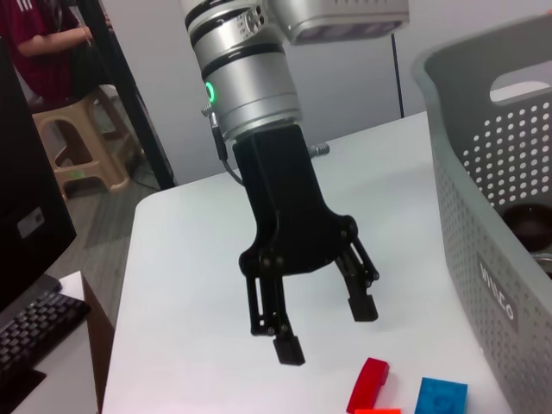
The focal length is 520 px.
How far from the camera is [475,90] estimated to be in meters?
0.419

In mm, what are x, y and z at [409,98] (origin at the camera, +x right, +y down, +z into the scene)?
(206, -180, 844)

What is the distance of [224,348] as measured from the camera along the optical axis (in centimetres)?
46.8

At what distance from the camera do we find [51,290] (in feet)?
3.029

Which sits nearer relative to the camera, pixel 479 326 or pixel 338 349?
pixel 479 326

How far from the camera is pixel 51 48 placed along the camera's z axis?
2009mm

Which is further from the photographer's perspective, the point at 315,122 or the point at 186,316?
the point at 315,122

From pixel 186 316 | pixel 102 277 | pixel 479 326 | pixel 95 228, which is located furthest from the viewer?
pixel 95 228

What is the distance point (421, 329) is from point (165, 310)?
25.3 cm

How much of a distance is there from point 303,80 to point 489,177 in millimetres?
404

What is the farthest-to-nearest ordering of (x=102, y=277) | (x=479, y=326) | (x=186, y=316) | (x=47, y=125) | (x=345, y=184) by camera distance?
1. (x=47, y=125)
2. (x=102, y=277)
3. (x=345, y=184)
4. (x=186, y=316)
5. (x=479, y=326)

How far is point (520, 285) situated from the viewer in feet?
0.879

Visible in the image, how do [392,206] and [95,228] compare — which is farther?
[95,228]

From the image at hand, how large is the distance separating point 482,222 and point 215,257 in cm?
35.0

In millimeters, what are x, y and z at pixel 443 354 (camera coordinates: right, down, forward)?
(125, 110, 404)

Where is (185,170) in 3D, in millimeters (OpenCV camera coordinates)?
(-154, -64, 838)

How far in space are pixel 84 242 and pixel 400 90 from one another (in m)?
1.590

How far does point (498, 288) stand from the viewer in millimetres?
305

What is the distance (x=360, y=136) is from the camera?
2.353ft

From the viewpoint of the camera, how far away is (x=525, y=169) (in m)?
0.465

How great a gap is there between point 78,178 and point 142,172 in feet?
0.908

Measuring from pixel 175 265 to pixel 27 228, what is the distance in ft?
1.129

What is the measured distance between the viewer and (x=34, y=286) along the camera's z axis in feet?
3.015
